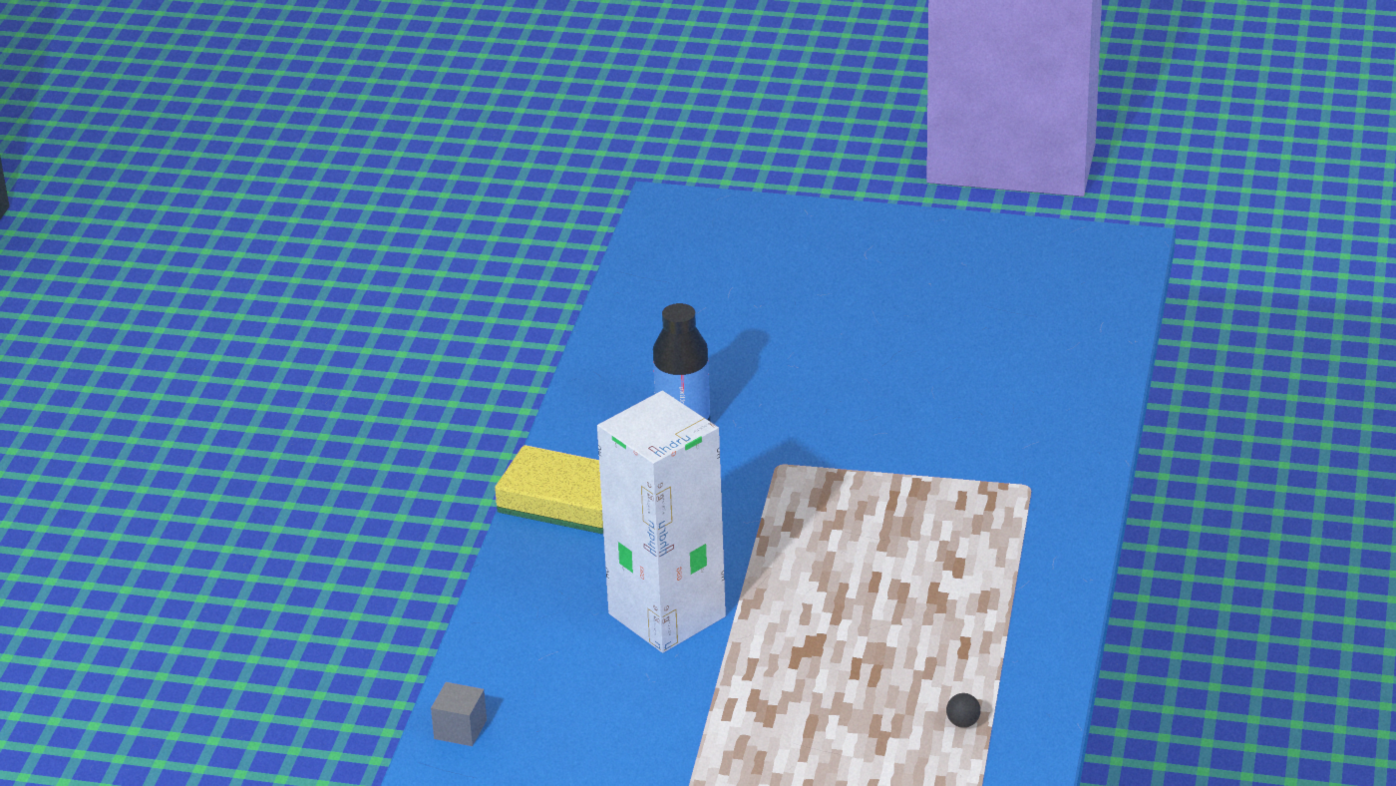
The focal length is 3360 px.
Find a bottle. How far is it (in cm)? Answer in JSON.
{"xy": [682, 359], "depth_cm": 300.1}
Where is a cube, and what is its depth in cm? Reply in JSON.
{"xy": [459, 713], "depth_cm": 271.1}
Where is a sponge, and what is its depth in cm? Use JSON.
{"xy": [552, 489], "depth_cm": 295.5}
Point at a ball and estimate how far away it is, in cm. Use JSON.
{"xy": [963, 710], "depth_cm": 270.8}
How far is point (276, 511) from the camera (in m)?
3.995
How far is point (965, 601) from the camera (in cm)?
285.5
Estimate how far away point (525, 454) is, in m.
2.997
